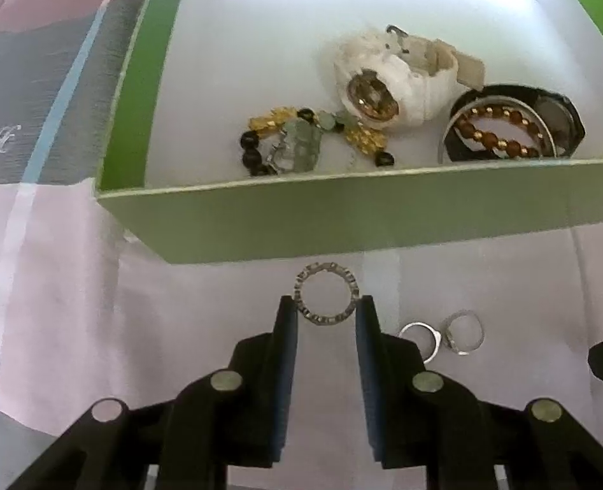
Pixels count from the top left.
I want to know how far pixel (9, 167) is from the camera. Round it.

Looks like 20cm.

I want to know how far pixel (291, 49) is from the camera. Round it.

Looks like 22cm.

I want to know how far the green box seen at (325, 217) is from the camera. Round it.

Looks like 13cm.

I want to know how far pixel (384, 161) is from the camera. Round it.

Looks like 18cm.

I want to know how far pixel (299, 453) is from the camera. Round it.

Looks like 15cm.

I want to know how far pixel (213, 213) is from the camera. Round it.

Looks like 12cm.

